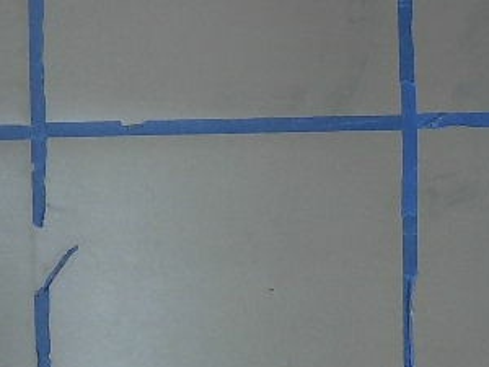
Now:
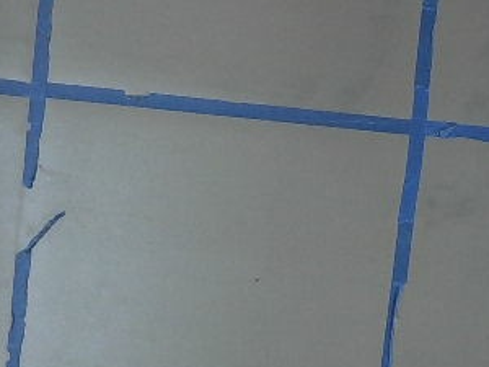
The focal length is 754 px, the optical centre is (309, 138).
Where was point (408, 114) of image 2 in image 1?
[398, 110]
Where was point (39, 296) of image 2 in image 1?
[62, 331]
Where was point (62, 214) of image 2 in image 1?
[75, 248]
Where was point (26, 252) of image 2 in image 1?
[44, 289]
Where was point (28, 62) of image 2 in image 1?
[25, 106]
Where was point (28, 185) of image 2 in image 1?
[39, 224]
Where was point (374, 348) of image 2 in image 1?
[394, 343]
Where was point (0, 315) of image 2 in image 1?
[26, 355]
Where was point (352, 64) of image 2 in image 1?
[338, 68]
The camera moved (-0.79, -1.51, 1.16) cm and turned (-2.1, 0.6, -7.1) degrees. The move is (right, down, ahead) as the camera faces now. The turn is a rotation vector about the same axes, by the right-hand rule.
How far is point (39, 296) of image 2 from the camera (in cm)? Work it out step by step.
Match in image 1: (62, 331)
Lens distortion: small
With the camera's turn undone = (62, 331) rotated by (2.1, -0.6, 7.1) degrees = (35, 270)
Disparity in y = 270 − 296 = -26 px
Pixels from centre = 270 − 138 = 132 px
Depth = (focal length × move down − pixels from centre × move ahead) ÷ disparity = (754 × (-1.51) − 132 × 1.16) ÷ (-26) = (-1138.54 − 153.12) ÷ (-26) = -1291.66 ÷ (-26) = 49.7 cm
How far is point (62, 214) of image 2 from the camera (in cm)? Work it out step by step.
Match in image 1: (75, 248)
Lens distortion: small
With the camera's turn undone = (75, 248) rotated by (2.1, -0.6, 7.1) degrees = (57, 190)
Disparity in y = 190 − 214 = -24 px
Pixels from centre = 190 − 138 = 52 px
Depth = (focal length × move down − pixels from centre × move ahead) ÷ disparity = (754 × (-1.51) − 52 × 1.16) ÷ (-24) = (-1138.54 − 60.32) ÷ (-24) = -1198.86 ÷ (-24) = 50.0 cm
